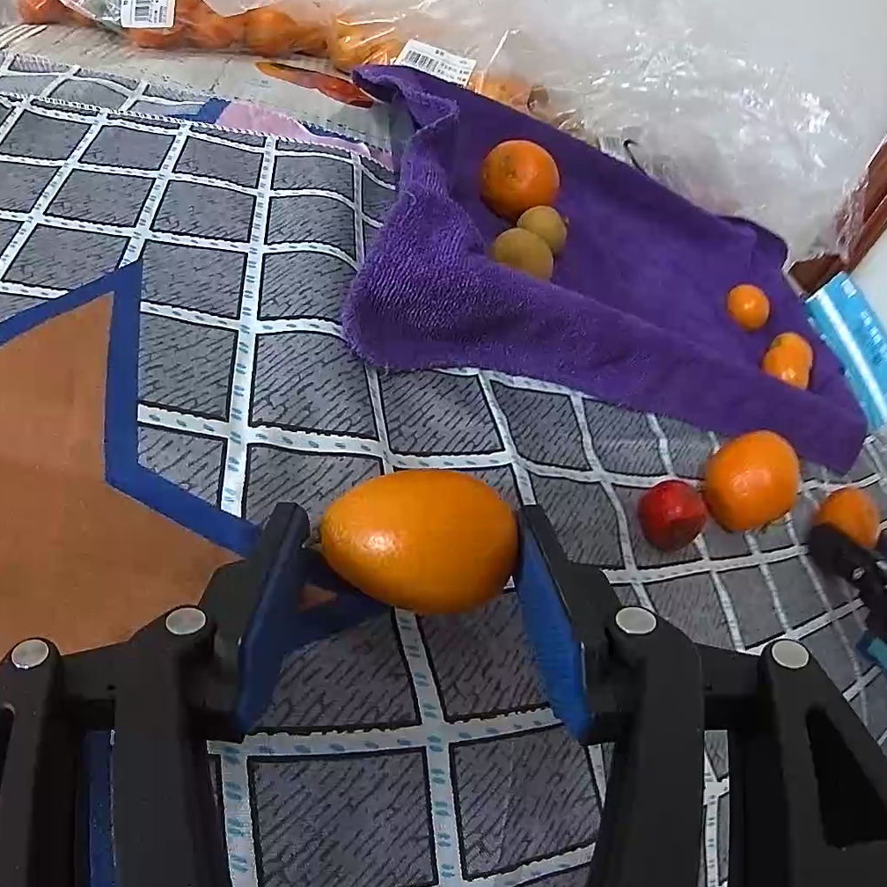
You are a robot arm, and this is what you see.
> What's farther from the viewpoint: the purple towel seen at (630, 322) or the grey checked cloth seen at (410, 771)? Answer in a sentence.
Measured from the camera, the farther of the purple towel seen at (630, 322) and the grey checked cloth seen at (410, 771) is the purple towel.
